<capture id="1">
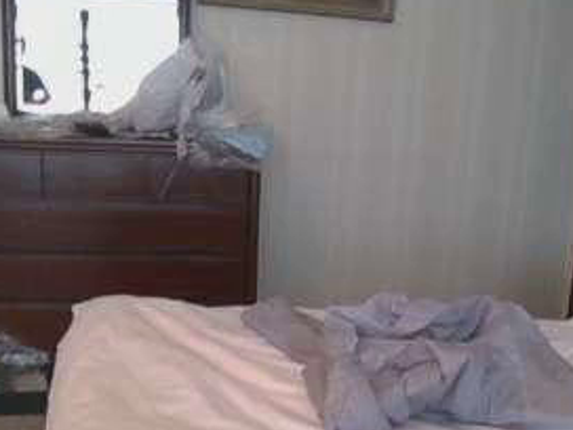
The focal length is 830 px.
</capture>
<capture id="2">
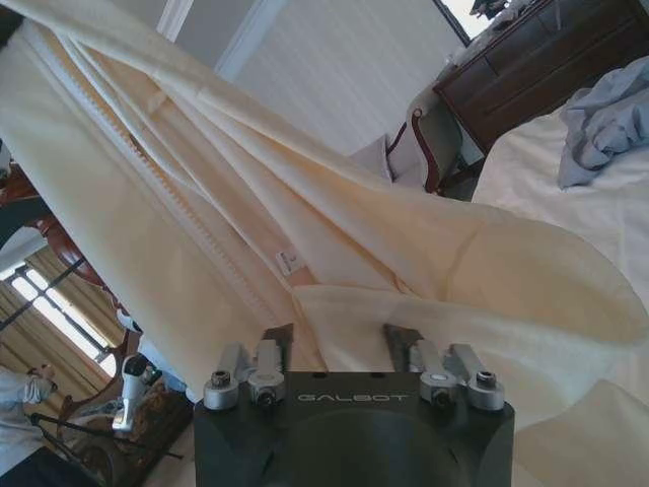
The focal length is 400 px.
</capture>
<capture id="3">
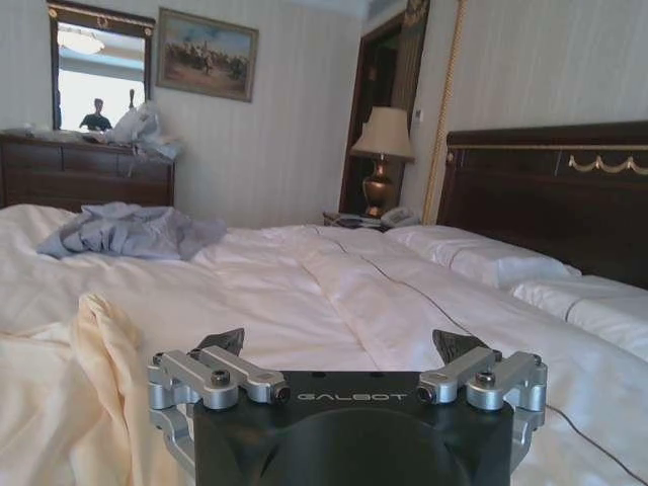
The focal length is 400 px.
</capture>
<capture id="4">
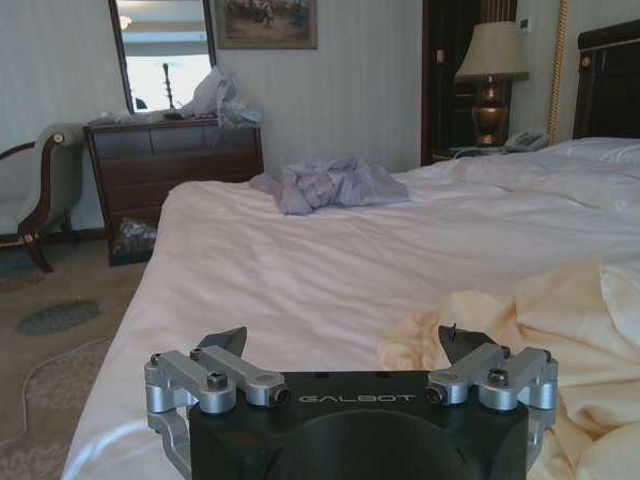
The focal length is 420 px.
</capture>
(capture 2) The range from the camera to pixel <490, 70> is 2.66 m.
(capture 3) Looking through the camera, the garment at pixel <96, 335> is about 0.59 m away.
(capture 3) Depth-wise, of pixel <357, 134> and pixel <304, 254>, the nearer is pixel <304, 254>.
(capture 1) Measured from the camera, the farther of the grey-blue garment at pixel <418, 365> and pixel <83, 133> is pixel <83, 133>.
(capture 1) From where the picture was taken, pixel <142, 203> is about 2.93 m away.
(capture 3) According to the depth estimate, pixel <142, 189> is 2.98 m from the camera.
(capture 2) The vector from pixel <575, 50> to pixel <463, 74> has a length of 0.66 m.
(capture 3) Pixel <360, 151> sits 2.60 m from the camera.
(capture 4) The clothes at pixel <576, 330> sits 0.34 m from the camera.
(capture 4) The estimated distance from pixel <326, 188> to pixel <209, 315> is 0.66 m.
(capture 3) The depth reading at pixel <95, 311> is 0.63 m.
